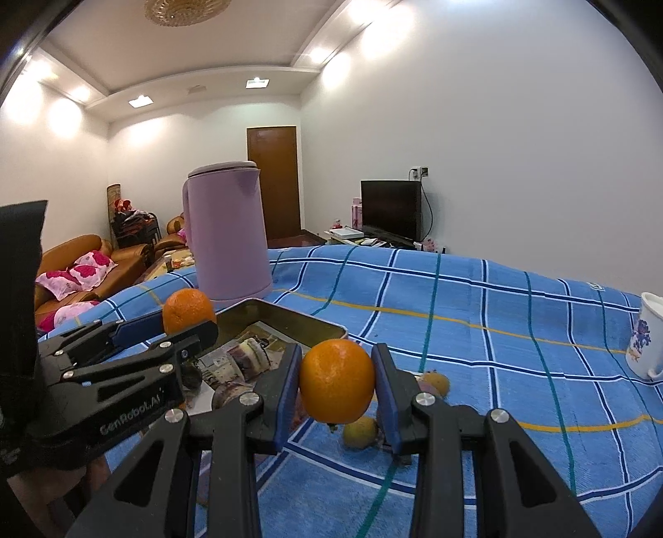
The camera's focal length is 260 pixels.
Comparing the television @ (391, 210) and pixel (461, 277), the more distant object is the television @ (391, 210).
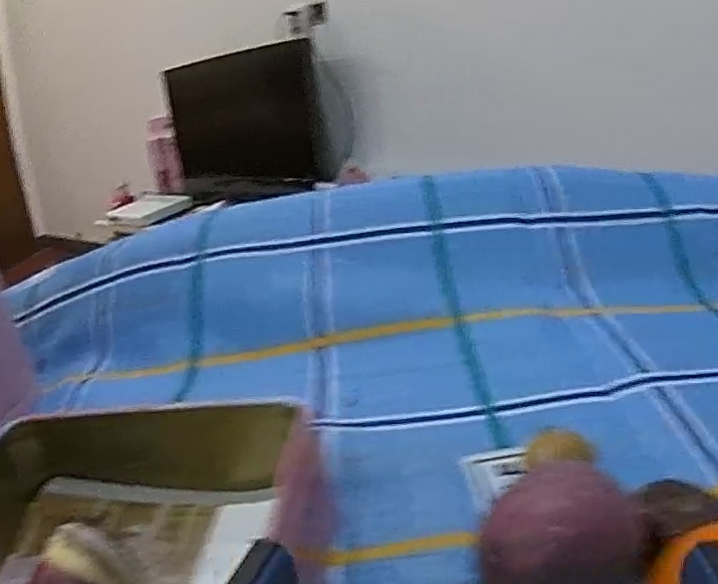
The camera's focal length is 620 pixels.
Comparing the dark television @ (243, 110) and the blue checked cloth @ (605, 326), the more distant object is the dark television.
